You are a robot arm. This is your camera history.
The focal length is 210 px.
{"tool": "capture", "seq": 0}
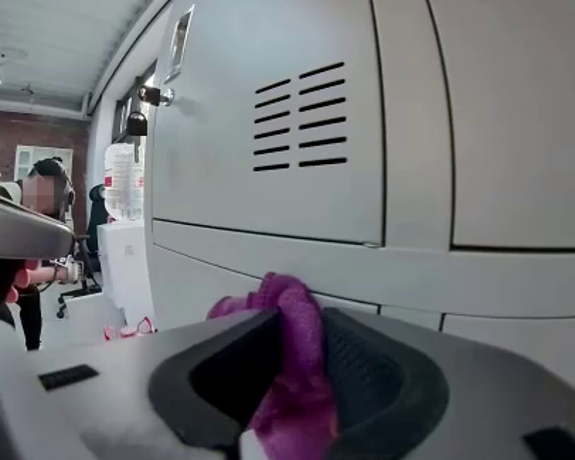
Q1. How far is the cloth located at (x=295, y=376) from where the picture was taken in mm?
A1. 107 millimeters

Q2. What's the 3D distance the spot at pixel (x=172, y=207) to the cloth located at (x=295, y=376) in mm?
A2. 185 millimeters

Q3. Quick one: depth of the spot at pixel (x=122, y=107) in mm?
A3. 2591 millimeters

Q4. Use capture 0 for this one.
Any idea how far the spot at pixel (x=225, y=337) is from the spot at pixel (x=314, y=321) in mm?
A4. 50 millimeters

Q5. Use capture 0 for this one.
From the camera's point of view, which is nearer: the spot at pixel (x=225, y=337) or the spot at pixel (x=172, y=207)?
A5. The spot at pixel (x=225, y=337)

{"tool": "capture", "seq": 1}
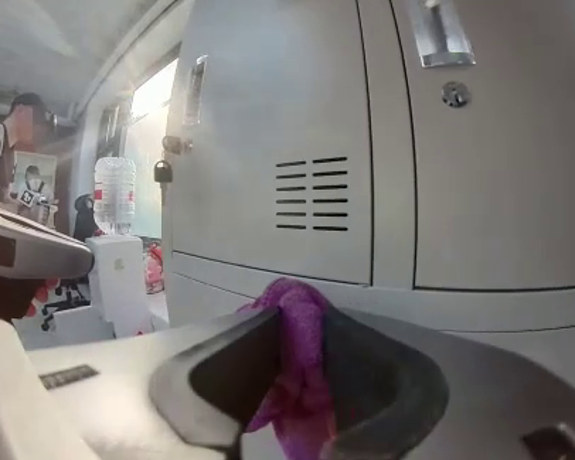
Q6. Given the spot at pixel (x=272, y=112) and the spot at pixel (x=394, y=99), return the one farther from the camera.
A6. The spot at pixel (x=272, y=112)

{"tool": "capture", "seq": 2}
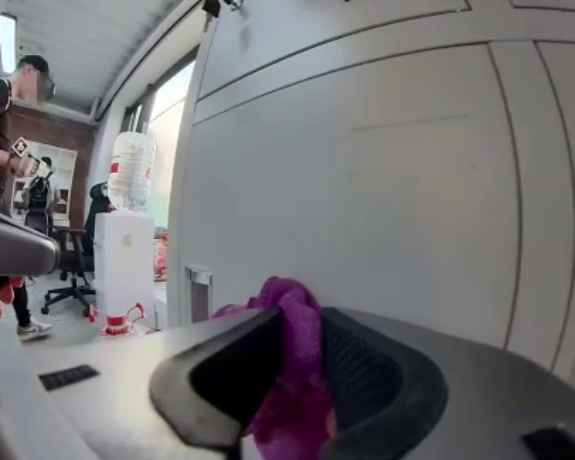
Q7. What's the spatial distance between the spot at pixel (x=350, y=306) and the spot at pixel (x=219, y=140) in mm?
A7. 164 millimeters

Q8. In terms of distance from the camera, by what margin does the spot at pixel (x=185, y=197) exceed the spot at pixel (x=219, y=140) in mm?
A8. 29 millimeters

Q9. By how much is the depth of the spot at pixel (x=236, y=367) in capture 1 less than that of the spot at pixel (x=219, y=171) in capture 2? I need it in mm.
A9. 96 millimeters

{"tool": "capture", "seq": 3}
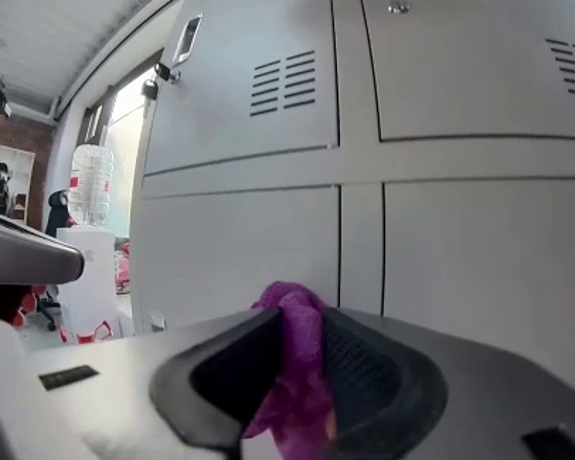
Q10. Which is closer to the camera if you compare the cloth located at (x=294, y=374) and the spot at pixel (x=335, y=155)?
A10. The cloth located at (x=294, y=374)

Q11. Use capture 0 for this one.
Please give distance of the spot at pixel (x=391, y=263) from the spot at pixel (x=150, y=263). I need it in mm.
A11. 280 millimeters

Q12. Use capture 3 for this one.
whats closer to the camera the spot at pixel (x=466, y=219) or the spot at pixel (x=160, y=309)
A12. The spot at pixel (x=466, y=219)

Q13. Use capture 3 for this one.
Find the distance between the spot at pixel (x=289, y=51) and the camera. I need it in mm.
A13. 164 millimeters

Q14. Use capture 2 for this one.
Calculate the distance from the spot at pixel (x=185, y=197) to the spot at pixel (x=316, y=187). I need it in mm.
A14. 146 millimeters

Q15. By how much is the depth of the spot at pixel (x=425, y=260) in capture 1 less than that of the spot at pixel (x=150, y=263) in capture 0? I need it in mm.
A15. 126 millimeters

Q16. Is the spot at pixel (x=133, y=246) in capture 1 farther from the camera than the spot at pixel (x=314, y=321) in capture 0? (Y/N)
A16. Y

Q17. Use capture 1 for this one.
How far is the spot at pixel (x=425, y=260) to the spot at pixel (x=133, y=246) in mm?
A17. 1421 millimeters

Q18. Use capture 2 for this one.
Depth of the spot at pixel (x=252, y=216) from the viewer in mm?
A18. 149 millimeters

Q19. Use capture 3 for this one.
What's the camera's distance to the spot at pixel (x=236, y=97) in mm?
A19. 189 millimeters

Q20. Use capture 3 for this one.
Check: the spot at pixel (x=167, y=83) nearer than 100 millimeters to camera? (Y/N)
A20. N

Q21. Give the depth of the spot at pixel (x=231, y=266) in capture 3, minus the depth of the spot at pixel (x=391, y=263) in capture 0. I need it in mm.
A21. 95 millimeters

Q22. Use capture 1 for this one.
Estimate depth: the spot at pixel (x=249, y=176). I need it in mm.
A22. 202 millimeters

